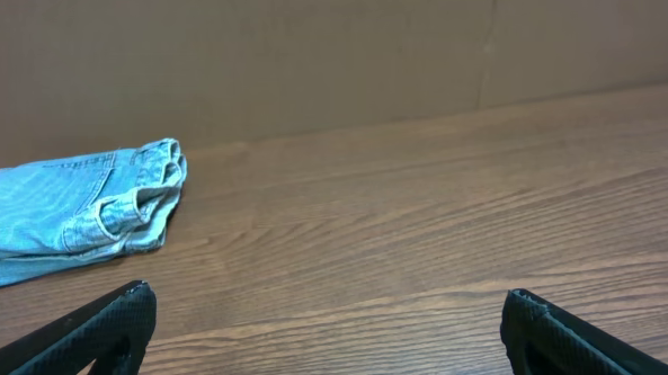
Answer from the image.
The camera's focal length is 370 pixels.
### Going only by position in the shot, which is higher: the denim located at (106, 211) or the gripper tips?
The denim located at (106, 211)

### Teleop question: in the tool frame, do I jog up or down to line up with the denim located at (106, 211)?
Down

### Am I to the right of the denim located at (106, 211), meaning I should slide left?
Yes

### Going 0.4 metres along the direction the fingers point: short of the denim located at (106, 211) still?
No

